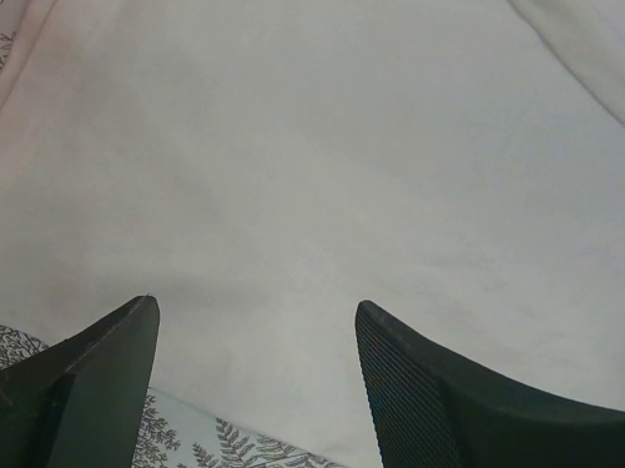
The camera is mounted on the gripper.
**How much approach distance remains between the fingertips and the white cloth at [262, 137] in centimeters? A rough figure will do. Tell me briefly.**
10 centimetres from the fingertips.

